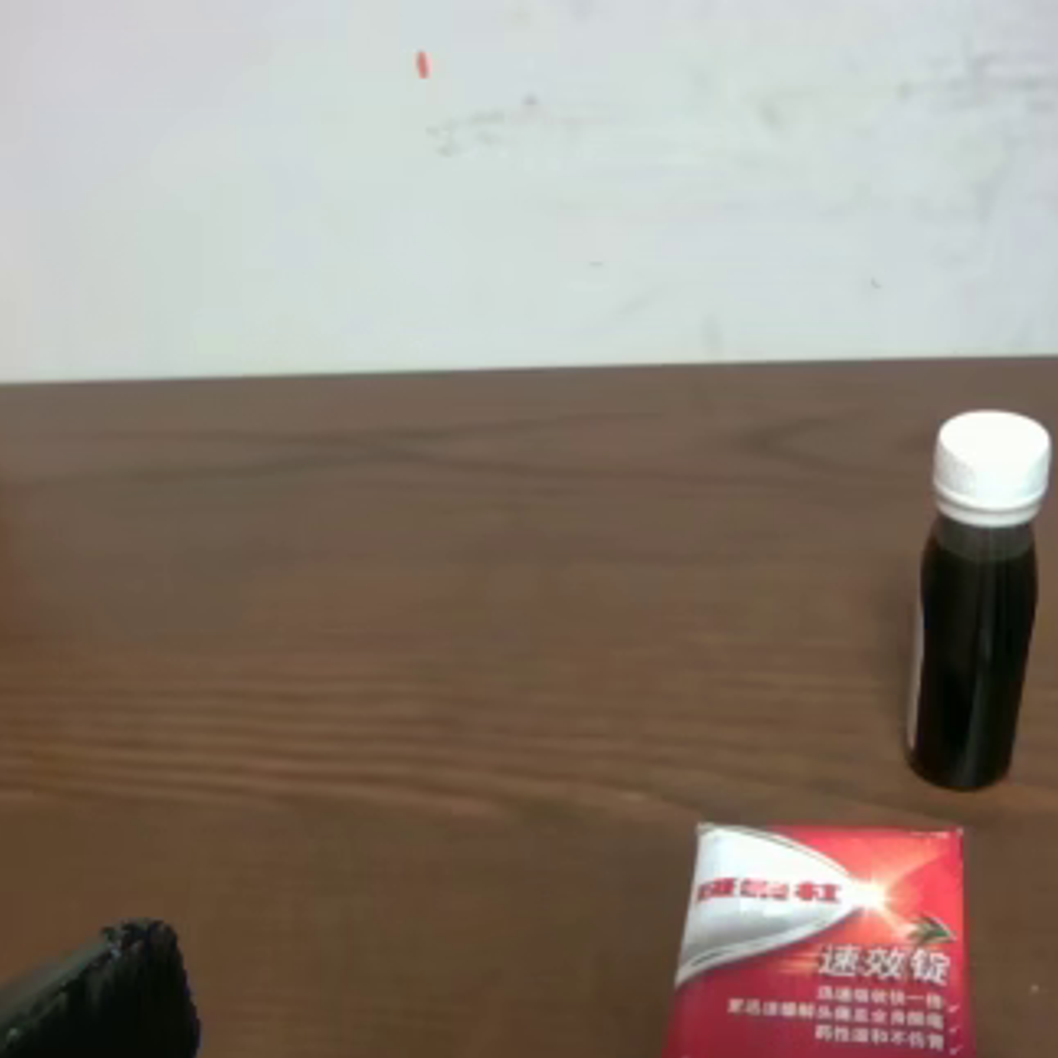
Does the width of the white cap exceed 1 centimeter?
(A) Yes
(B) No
A
